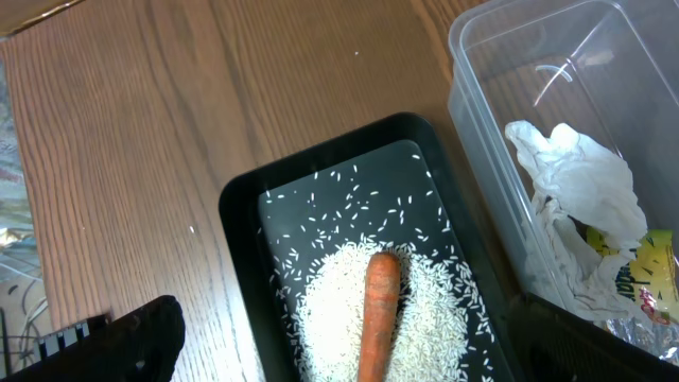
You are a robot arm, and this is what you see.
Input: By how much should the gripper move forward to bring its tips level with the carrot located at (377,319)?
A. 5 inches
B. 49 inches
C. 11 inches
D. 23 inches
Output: A
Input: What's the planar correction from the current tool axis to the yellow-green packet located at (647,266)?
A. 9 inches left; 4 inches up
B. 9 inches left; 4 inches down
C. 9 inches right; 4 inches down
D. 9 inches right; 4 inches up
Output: C
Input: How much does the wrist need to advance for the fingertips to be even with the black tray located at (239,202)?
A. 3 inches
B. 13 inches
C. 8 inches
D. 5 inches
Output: C
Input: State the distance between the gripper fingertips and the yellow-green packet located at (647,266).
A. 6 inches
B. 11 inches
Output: B
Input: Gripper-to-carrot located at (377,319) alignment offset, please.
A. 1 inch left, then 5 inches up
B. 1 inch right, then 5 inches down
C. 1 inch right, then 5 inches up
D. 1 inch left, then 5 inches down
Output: B
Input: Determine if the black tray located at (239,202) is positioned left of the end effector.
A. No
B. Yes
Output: B
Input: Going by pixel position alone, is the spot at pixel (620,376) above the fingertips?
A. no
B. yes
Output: A
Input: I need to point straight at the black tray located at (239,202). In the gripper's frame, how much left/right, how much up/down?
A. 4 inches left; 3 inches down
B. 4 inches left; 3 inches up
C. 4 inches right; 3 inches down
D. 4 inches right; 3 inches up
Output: A
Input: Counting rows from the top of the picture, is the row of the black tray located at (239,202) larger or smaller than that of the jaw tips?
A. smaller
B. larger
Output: A
